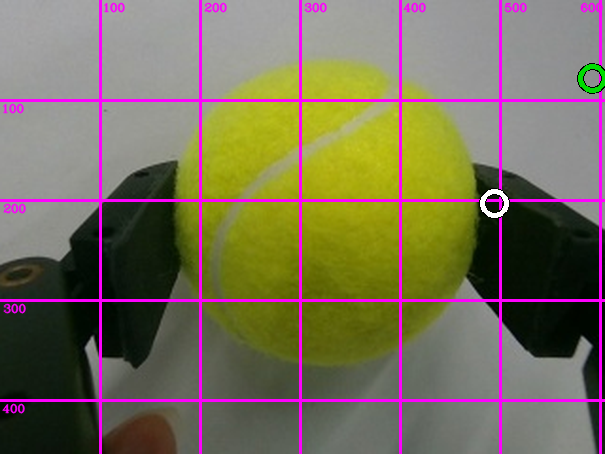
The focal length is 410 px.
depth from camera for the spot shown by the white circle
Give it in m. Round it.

approx. 0.09 m

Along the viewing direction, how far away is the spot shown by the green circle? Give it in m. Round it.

approx. 0.18 m

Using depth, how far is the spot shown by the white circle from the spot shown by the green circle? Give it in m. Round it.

approx. 0.13 m

